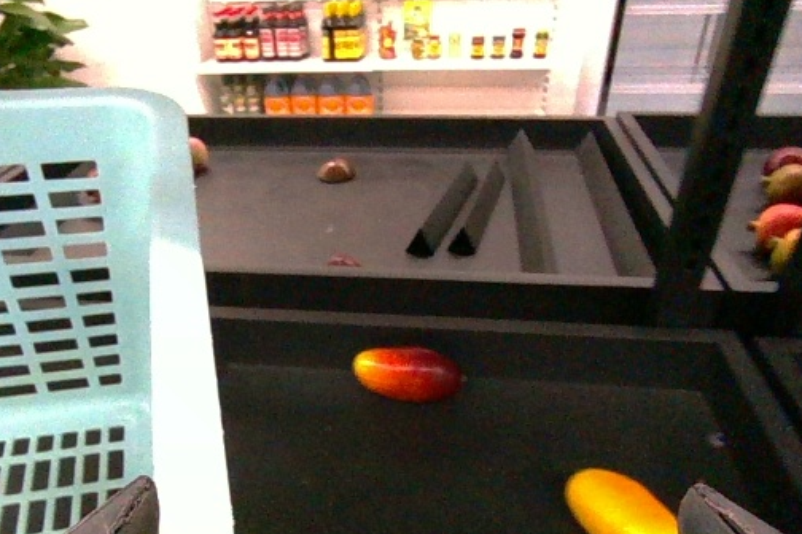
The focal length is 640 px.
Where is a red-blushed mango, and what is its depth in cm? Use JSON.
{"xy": [406, 372], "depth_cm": 72.6}
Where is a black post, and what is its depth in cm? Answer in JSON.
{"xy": [716, 132], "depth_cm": 63.9}
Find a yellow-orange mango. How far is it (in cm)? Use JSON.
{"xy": [624, 522], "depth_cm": 53.1}
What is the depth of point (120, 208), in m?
0.322
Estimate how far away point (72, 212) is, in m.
0.317
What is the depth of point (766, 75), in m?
0.606
